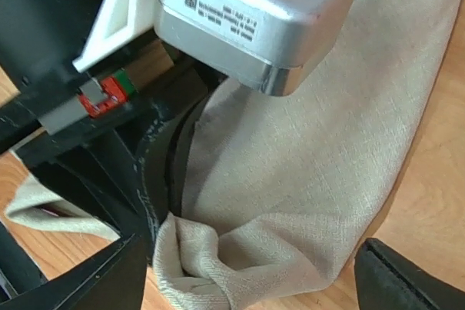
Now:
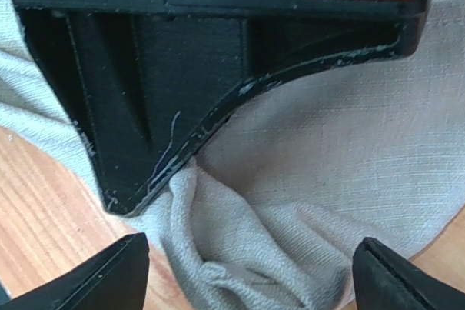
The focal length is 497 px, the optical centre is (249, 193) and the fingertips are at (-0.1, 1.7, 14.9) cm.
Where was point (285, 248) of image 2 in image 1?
[242, 253]
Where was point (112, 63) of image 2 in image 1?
[86, 178]
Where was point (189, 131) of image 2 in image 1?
[144, 200]
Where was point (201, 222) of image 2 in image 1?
[187, 254]
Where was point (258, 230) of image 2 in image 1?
[208, 249]
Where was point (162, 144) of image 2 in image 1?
[143, 213]
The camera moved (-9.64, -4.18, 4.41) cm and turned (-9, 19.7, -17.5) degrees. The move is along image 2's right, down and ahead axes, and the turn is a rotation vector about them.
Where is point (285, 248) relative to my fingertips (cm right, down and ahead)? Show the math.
In image 1: (242, 253)
Lens distortion: small
Corrected for the turn = (242, 253) rotated by (9, -19.7, 17.5) degrees = (59, 144)
Parallax in x = 59 - 285 = -226 px
Pixels from centre = 59 - 249 = -190 px
Depth = (focal length * move right - pixels from centre * move ahead) / parallax = (497 * (-9.64) - (-190) * 4.41) / (-226) = (-4791.08 - (-837.9)) / (-226) = -3953.18 / (-226) = 17.5 cm
Right of the camera = (x - centre x) * depth / focal length = (285 - 249) * 17.5 / 497 = 1.3 cm
Down from the camera = (y - centre y) * depth / focal length = (248 - 193) * 17.5 / 497 = 1.9 cm
Offset = (right, down, depth) - fingertips = (1.3, 1.9, 17.5) - (-0.1, 1.7, 14.9) = (1.4, 0.2, 2.6) cm
Between the fingers? no
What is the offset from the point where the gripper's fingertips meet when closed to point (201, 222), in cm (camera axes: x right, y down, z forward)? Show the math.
In image 1: (187, 254)
Lens distortion: small
Corrected for the turn = (187, 254) rotated by (9, -19.7, 17.5) degrees = (-4, 127)
Parallax in x = -4 - 201 = -205 px
Pixels from centre = -4 - 249 = -253 px
Depth = (focal length * move right - pixels from centre * move ahead) / parallax = (497 * (-9.64) - (-253) * 4.41) / (-205) = (-4791.08 - (-1115.73)) / (-205) = -3675.35 / (-205) = 17.9 cm
Right of the camera = (x - centre x) * depth / focal length = (201 - 249) * 17.9 / 497 = -1.7 cm
Down from the camera = (y - centre y) * depth / focal length = (222 - 193) * 17.9 / 497 = 1.0 cm
Offset = (right, down, depth) - fingertips = (-1.7, 1.0, 17.9) - (-0.1, 1.7, 14.9) = (-1.6, -0.7, 3.0) cm
Between the fingers? no
